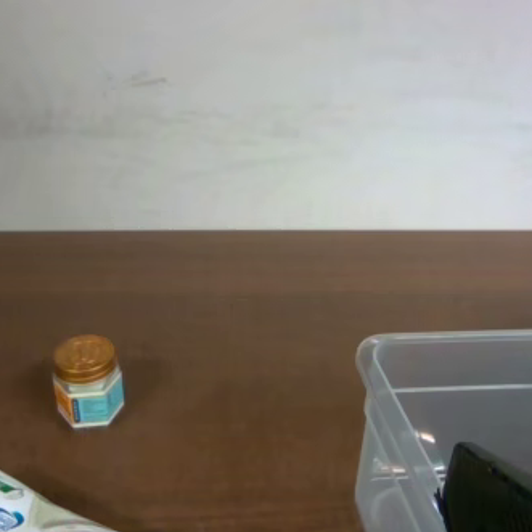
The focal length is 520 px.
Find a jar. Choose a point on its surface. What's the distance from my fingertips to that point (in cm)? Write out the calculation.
Where the fingertips would meet: pixel (192, 475), depth ≈ 9.5 cm
Jar: pixel (87, 372), depth ≈ 32.4 cm
Forward = object depth - fingertip depth = 32.4 - 9.5 = 22.9 cm
Right of the fingertips ≈ -6.7 cm
Down from the fingertips ≈ 1.7 cm
Total distance = √(forward² + right² + down²) = √(22.9² + (-6.7)² + 1.7²) = 23.9 cm
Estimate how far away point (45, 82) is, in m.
0.55
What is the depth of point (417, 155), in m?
0.59
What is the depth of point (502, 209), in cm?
62.3
